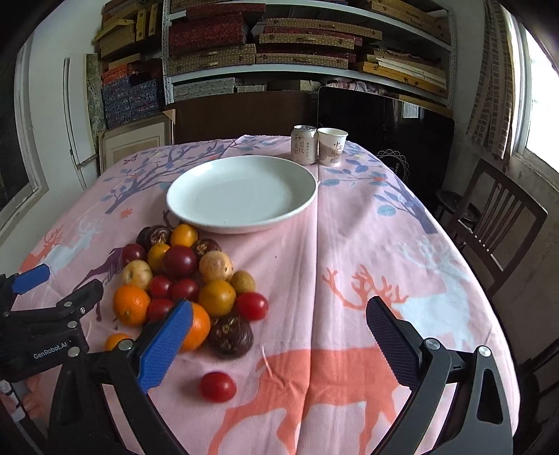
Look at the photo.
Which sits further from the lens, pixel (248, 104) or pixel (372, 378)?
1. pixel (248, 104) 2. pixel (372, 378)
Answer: 1
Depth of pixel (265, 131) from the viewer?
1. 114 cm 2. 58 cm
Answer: 1
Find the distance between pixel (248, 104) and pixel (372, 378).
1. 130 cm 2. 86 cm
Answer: 1
